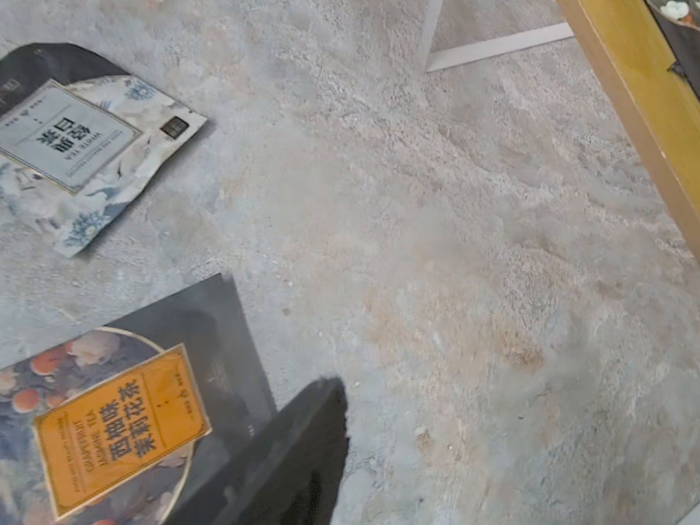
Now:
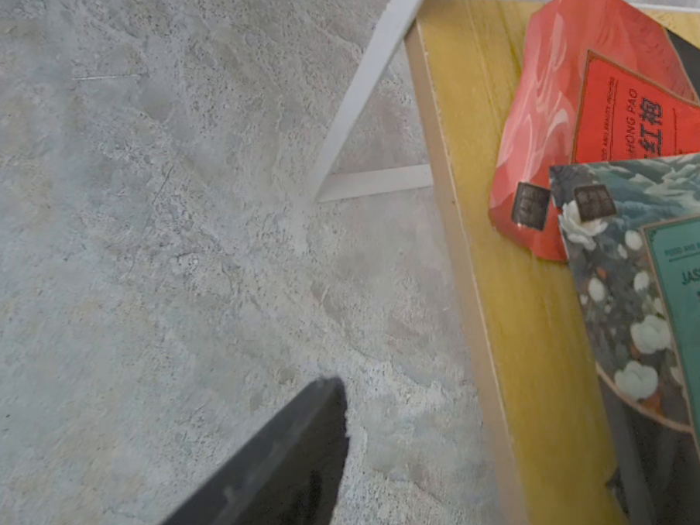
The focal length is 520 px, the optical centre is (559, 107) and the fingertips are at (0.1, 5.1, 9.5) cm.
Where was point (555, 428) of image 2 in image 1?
[632, 43]
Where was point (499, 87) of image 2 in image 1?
out of view
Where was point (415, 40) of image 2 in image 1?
out of view
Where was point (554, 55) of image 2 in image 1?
out of view
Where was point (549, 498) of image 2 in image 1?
[636, 76]
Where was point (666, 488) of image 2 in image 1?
out of view
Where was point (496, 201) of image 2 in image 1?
out of view
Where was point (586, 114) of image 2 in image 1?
out of view
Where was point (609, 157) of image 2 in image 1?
out of view
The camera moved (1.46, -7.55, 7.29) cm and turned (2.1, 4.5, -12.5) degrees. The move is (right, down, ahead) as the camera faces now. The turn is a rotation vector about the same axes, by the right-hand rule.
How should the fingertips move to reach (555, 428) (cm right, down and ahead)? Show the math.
Same point in image 1: (632, 43)
Lens distortion: small, but non-square pixels can throw off triangulation
Estimated depth ≈ 11.6 cm
Right of the camera ≈ -0.1 cm
Down from the camera ≈ 6.7 cm
From the fingertips = (right, down, depth) - fingertips = (-0.1, 6.7, 11.6) - (0.1, 5.1, 9.5) = (-0.2, 1.6, 2.1) cm
Between the fingers? no
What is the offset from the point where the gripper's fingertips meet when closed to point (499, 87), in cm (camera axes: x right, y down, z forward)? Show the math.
Same point in image 1: out of view, so can't triangulate
Estimated depth ≈ 14.7 cm
Right of the camera = (x - centre x) · depth / focal length = (499 - 559) · 14.7 / 520 = -1.7 cm
Down from the camera = (y - centre y) · depth / focal length = (87 - 107) · 14.7 / 520 = -0.6 cm
From the fingertips = (right, down, depth) - fingertips = (-1.7, -0.6, 14.7) - (0.1, 5.1, 9.5) = (-1.8, -5.7, 5.2) cm
Between the fingers? no
